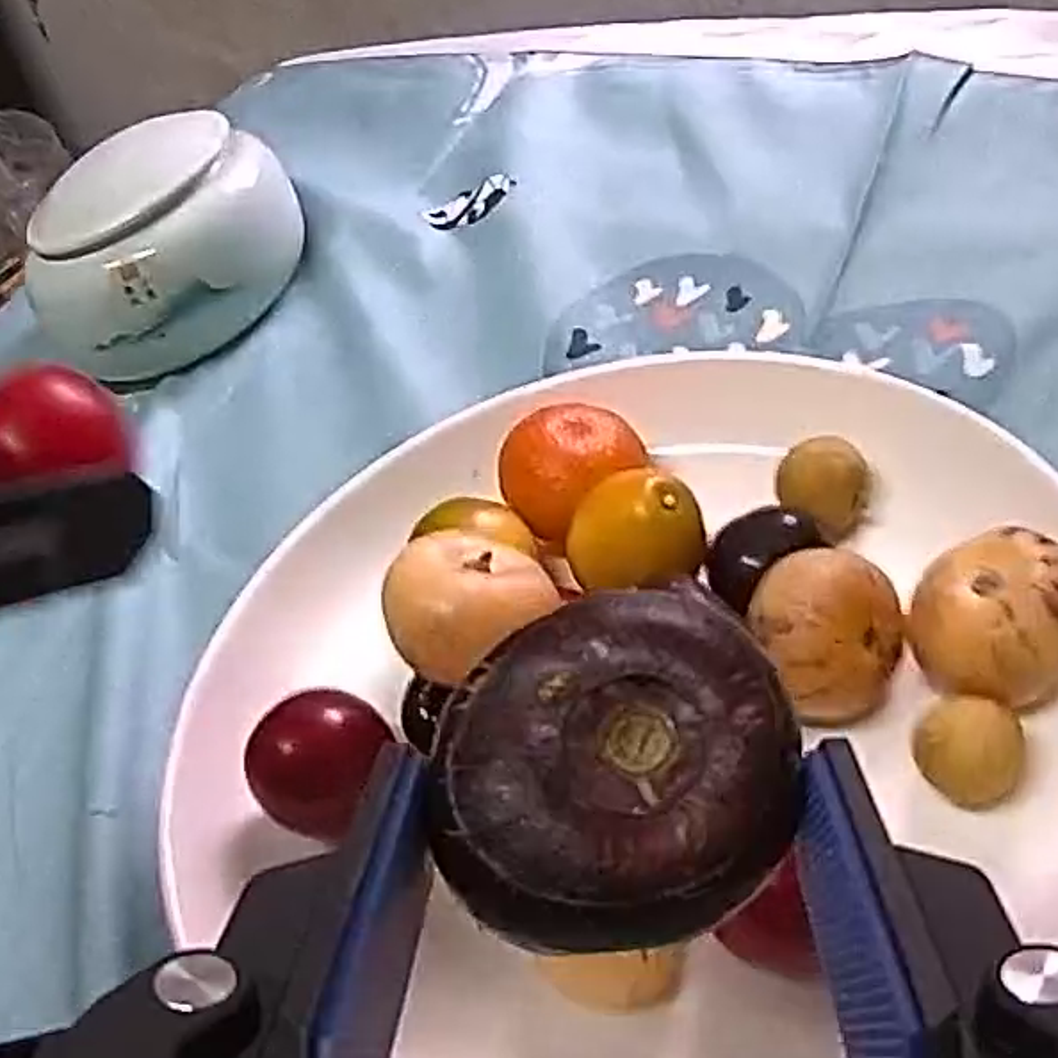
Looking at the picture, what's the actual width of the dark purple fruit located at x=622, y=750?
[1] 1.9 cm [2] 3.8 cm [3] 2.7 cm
[2]
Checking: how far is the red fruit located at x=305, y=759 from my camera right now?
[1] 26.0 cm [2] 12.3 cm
[1]
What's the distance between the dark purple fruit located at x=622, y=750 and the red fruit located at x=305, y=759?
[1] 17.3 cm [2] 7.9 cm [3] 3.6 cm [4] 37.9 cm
[1]
